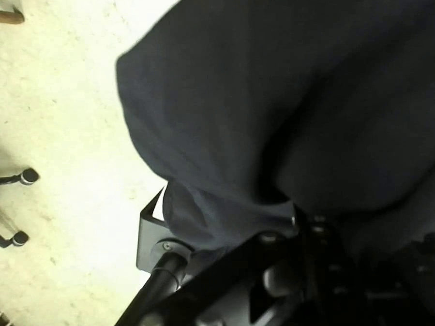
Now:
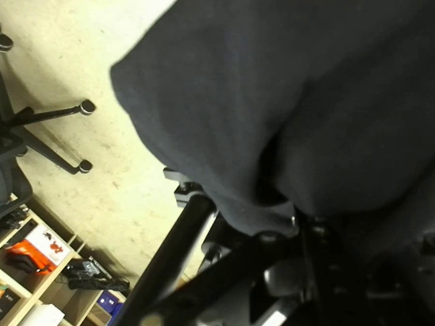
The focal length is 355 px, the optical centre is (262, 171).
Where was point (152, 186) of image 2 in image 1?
[94, 265]
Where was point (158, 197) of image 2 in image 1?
[101, 278]
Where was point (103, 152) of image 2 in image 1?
[42, 224]
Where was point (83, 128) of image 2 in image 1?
[23, 197]
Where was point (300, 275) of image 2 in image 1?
on the gripper
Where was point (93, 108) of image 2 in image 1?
[35, 177]
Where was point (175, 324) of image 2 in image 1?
on the gripper
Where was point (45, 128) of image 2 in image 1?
out of view
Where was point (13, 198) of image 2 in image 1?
out of view
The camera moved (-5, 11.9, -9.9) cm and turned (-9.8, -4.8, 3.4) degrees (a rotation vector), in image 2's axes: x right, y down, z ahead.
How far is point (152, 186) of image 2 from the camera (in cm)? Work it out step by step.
Same point in image 1: (94, 265)
Lens distortion: small
With the camera's turn undone = (94, 265) rotated by (9.8, 4.8, -3.4) degrees = (137, 208)
Parallax in y = 208 - 186 = 22 px
Pixels from centre = 208 - 171 = 37 px
Depth = (focal length × move down - pixels from centre × move ahead) / parallax = (355 × 11.9 - 37 × (-9.9)) / 22 = (4224.5 - (-366.3)) / 22 = 4590.8 / 22 = 208.7 cm
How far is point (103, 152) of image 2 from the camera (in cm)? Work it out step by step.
Same point in image 1: (42, 224)
Lens distortion: small
With the camera's turn undone = (42, 224) rotated by (9.8, 4.8, -3.4) degrees = (85, 173)
Parallax in y = 173 - 152 = 21 px
Pixels from centre = 173 - 171 = 2 px
Depth = (focal length × move down - pixels from centre × move ahead) / parallax = (355 × 11.9 - 2 × (-9.9)) / 21 = (4224.5 - (-19.8)) / 21 = 4244.3 / 21 = 202.1 cm
